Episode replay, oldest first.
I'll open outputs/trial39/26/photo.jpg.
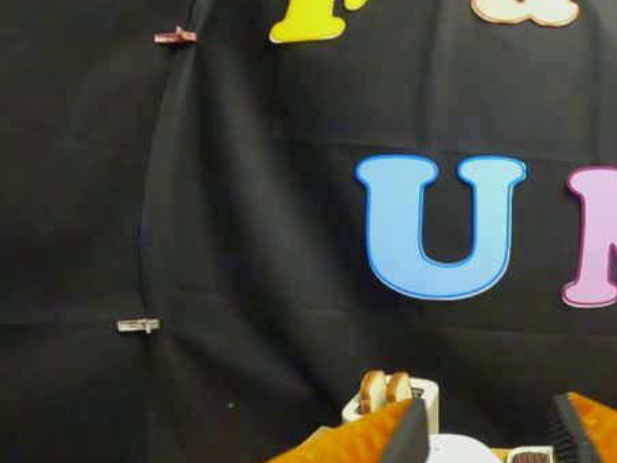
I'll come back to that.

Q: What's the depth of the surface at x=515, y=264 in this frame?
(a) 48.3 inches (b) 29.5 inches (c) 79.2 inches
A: (b)
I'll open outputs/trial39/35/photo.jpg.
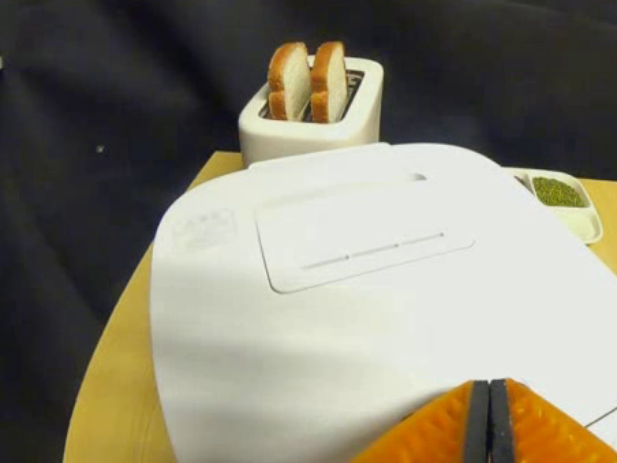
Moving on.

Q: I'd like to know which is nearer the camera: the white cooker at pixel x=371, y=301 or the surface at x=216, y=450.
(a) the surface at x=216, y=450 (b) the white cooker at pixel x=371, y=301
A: (a)
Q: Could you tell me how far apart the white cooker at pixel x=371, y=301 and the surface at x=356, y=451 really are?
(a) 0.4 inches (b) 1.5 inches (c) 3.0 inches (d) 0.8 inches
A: (c)
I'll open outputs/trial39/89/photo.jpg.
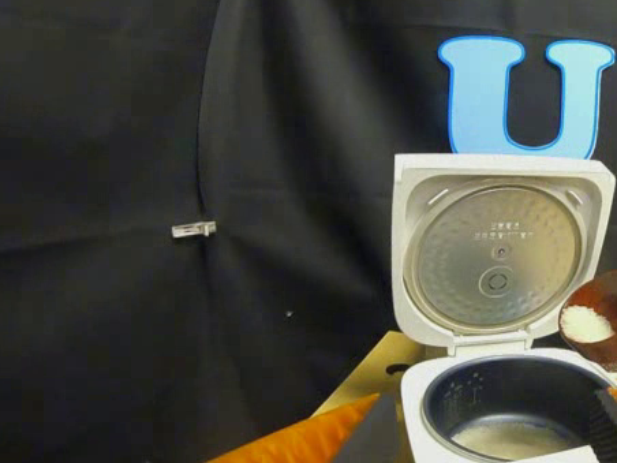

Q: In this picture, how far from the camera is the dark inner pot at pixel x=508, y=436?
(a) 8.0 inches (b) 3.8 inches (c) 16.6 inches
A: (c)
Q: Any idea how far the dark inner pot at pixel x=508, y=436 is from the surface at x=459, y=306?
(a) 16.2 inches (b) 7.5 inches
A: (b)
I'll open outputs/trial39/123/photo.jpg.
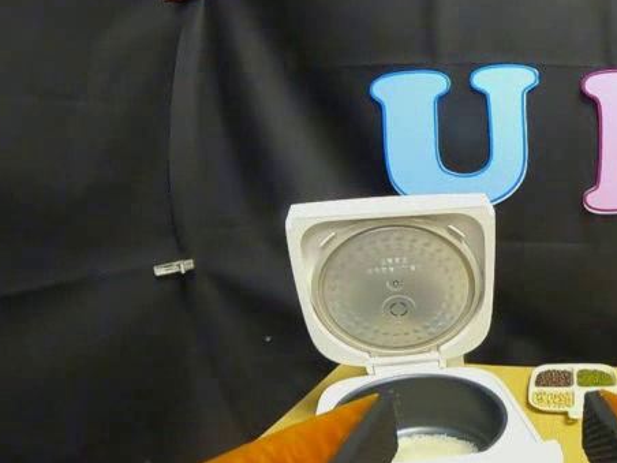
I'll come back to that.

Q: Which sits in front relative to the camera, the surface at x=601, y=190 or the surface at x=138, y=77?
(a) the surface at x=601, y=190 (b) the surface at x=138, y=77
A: (a)
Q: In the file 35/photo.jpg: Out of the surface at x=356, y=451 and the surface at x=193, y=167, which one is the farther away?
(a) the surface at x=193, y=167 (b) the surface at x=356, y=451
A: (a)
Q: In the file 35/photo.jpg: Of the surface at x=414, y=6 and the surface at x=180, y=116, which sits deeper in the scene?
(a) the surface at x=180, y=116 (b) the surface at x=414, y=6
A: (a)
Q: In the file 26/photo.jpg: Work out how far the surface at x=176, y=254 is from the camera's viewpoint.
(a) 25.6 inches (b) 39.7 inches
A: (b)
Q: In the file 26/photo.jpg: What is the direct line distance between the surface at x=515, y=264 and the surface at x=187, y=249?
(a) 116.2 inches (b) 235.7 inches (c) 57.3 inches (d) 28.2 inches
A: (d)
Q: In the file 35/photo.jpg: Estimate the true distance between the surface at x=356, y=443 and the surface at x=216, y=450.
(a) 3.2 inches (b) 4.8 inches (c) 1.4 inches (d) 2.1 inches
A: (d)
